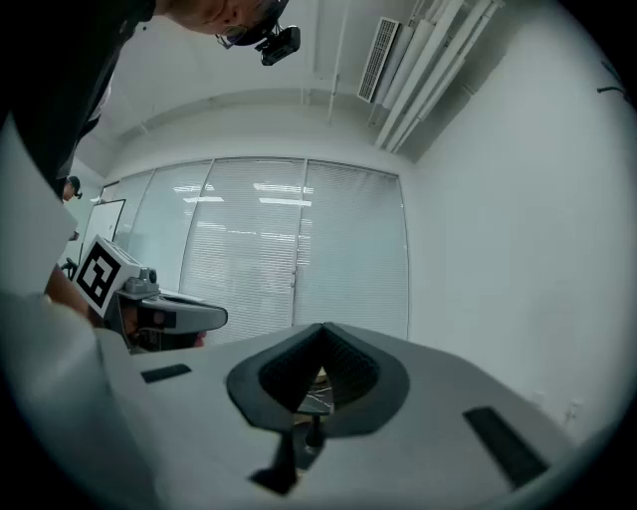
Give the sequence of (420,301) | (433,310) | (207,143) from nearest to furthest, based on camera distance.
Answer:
1. (433,310)
2. (420,301)
3. (207,143)

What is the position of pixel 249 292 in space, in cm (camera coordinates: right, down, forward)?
(-60.1, 34.3, 115.7)

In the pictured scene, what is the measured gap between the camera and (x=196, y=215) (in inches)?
49.57

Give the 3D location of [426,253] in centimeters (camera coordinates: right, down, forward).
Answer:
(99.8, 2.1, 125.3)

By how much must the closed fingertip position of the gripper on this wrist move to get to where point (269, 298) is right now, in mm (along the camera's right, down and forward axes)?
(-421, 333, 1055)

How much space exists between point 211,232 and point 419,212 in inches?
83.57

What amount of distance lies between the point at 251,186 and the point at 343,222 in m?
1.013

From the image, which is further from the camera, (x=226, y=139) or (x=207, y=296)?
(x=226, y=139)

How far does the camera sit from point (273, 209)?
1347 millimetres

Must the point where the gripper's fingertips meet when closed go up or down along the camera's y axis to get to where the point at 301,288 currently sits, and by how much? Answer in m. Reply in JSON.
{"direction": "down", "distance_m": 0.254}

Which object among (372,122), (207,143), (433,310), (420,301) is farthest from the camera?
(372,122)

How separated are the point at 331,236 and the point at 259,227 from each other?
0.666 meters

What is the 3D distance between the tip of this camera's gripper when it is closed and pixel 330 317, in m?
1.182

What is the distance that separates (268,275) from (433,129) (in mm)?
2311

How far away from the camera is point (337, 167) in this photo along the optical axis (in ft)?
5.047

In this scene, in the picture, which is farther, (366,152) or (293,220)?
(366,152)

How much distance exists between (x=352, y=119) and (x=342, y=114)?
189 millimetres

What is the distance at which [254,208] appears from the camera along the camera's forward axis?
133.4 centimetres

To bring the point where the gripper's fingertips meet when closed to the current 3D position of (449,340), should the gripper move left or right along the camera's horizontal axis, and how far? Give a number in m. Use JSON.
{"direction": "right", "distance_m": 0.941}

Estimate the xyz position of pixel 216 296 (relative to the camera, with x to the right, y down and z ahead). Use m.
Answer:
(-0.909, 0.391, 1.116)

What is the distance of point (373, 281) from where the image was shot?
1274 mm

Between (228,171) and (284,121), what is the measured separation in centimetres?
110.0

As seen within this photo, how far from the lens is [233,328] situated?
3.512 ft

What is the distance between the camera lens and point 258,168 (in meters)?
1.454

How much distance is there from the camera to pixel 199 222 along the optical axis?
1.246 metres

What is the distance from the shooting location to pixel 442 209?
1.111 meters

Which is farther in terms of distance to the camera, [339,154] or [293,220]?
[339,154]
